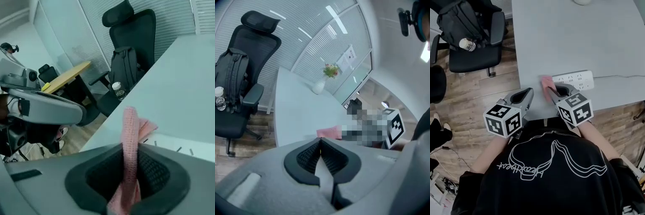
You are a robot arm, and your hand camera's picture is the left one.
1. Which of these two is further from the camera: the surface at 79,61, the pink cloth at 129,125?
surface at 79,61
2. what is distance of the surface at 131,101 to the camera
[m] Just the number.
0.232
3. Find the real distance, not the image one, between the pink cloth at 129,125 and the surface at 79,61. [m] Just the number.
2.025
4. How far away does the surface at 146,173 sit from the point where this was shot, in m? Just the number.
0.078
5. So how far away from us is the surface at 109,26 in this picture, in m? Just the number.
0.713
6. Could you check if the surface at 106,104 is closer to the camera than 0.56 metres? True or false?
False.
